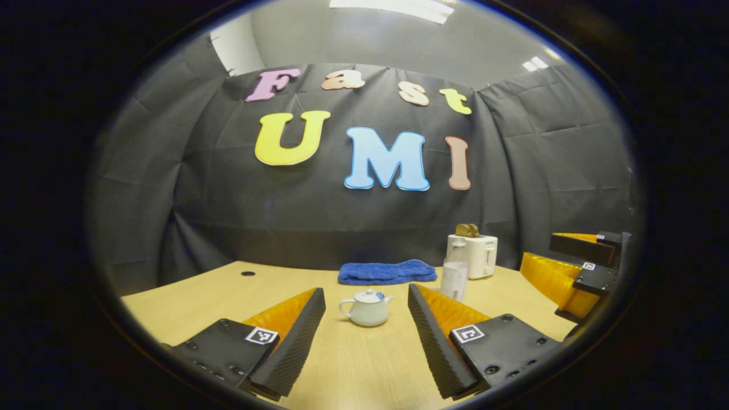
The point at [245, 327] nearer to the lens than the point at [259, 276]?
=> Yes
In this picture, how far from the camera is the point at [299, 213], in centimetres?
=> 71.6
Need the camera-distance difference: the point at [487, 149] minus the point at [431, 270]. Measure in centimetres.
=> 25.0
